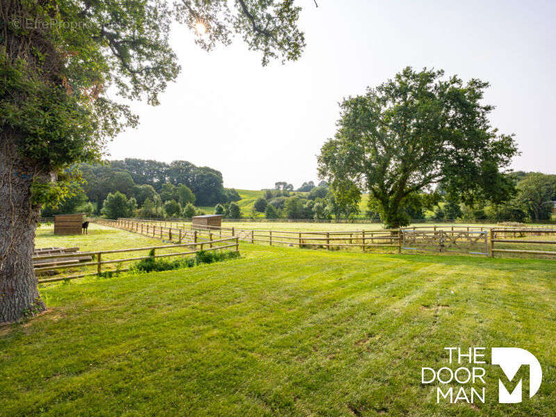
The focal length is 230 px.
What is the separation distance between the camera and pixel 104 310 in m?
4.61

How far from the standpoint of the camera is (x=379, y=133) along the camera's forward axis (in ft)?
58.8

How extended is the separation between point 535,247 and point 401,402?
75.6 feet

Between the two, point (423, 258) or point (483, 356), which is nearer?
point (483, 356)

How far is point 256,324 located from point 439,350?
2804mm

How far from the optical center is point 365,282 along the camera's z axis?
20.8 feet

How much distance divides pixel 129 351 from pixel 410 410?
361cm

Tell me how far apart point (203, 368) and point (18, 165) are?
4.95 metres

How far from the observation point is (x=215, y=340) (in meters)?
3.60

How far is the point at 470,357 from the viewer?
3.14 metres

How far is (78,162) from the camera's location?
4.56 metres

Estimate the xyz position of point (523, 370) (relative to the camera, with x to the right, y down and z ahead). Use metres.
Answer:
(3.06, 2.01, 2.88)

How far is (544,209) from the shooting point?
56688mm

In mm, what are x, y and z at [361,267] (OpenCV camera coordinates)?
(2874, 2057, 8008)

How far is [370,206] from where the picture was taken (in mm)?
22250

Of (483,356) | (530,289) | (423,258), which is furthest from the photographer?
(423,258)

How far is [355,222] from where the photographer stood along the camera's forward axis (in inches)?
2372

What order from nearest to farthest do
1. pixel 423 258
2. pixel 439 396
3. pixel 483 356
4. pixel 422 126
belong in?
pixel 439 396 < pixel 483 356 < pixel 423 258 < pixel 422 126

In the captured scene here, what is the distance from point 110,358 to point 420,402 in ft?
12.6

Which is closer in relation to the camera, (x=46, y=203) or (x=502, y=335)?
(x=502, y=335)

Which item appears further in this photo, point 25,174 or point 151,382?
point 25,174

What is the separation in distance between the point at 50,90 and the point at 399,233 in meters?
14.6

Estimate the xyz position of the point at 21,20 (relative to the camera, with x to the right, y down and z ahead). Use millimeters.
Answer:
(-4544, -3336, 4105)
